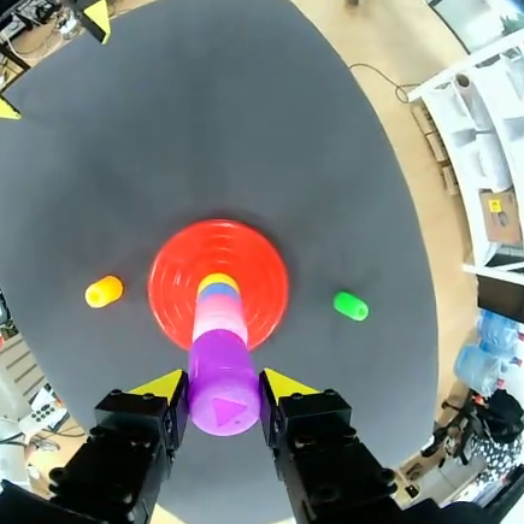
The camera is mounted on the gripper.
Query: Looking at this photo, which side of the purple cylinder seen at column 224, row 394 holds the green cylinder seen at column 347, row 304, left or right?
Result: Right.
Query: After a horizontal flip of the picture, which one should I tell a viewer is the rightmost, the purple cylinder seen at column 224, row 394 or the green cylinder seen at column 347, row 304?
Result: The purple cylinder.
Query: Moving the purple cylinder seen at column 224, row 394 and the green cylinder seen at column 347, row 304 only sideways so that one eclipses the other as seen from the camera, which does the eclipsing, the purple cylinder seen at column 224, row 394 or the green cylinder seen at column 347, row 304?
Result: The purple cylinder.
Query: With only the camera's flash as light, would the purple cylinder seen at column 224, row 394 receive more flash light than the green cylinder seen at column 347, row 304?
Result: Yes.
